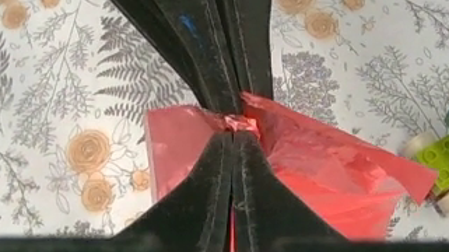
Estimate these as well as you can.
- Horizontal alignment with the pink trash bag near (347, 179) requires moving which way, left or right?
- Right
